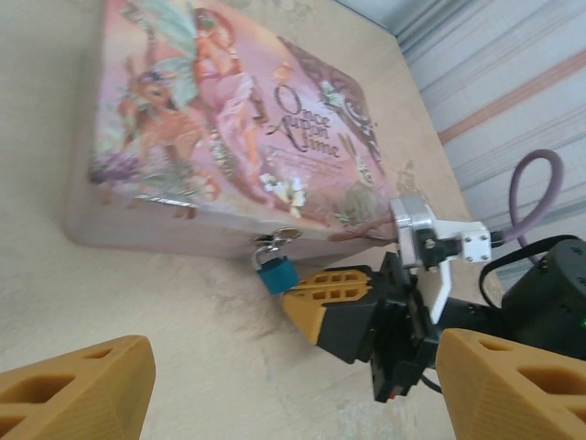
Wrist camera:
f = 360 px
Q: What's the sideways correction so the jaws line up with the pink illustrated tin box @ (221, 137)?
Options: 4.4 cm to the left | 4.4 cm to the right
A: 4.4 cm to the left
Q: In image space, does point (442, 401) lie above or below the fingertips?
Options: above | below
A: below
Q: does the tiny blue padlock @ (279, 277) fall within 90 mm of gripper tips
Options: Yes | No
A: No
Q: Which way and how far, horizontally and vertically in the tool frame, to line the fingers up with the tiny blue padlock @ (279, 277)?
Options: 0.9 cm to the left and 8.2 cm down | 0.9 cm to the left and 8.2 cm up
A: 0.9 cm to the left and 8.2 cm down
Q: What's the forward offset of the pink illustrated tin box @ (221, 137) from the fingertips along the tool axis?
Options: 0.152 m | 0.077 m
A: 0.152 m
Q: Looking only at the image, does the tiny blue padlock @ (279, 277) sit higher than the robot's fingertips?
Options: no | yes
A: yes
